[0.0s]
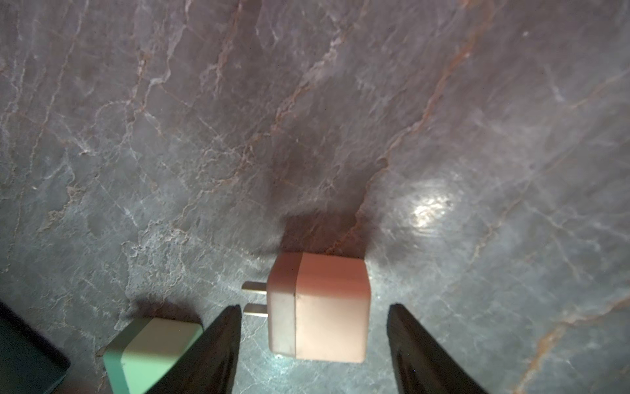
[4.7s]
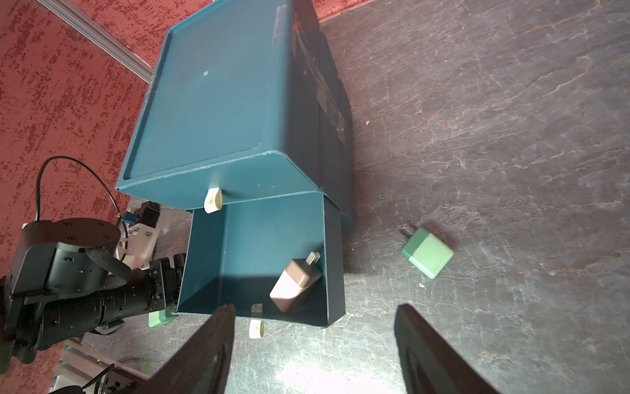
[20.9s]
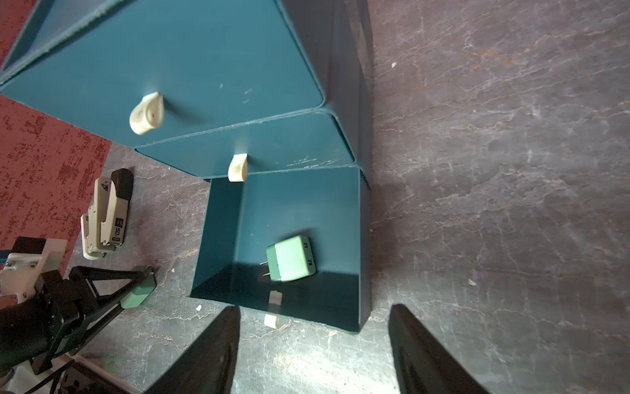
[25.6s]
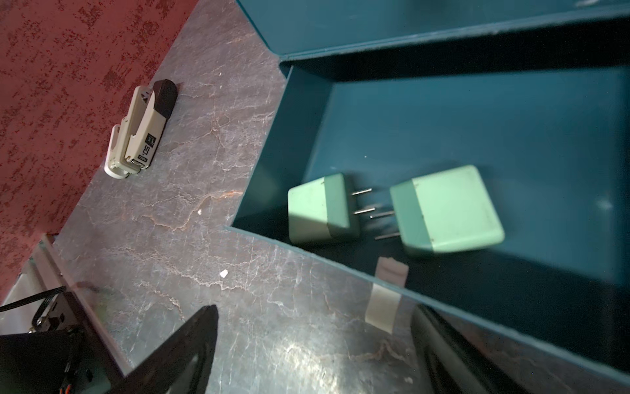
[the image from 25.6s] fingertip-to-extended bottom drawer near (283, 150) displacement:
21 millimeters left, 42 millimeters up, 95 millimeters forward
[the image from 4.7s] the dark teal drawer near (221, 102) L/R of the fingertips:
left
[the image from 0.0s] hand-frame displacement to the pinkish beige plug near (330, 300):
8 millimeters right, 8 millimeters up, 3 millimeters forward
